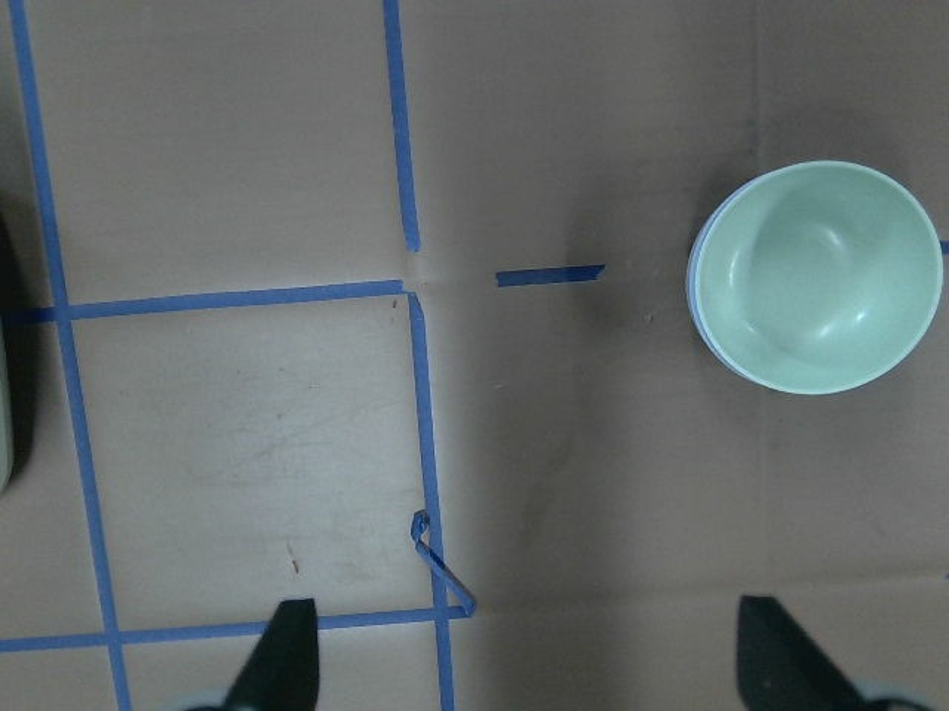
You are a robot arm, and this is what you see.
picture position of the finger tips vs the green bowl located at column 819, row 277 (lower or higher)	lower
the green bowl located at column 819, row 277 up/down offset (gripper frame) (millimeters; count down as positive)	-79
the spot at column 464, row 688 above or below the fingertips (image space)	below
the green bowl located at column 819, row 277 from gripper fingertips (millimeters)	384
